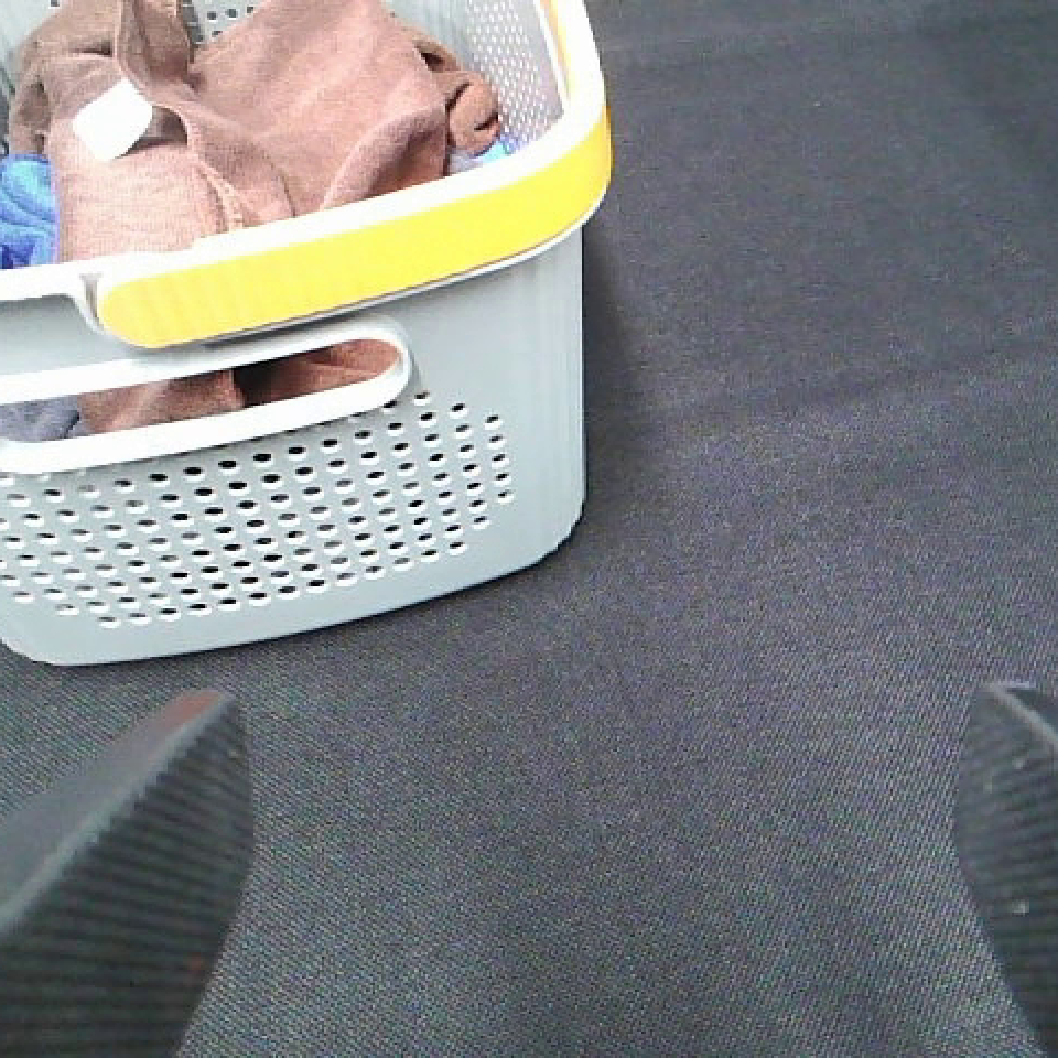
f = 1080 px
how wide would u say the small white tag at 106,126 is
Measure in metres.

0.033

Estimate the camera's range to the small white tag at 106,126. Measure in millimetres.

474

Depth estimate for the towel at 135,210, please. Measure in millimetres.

447

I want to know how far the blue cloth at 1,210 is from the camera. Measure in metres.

0.470

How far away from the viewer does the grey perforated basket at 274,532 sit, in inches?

14.5

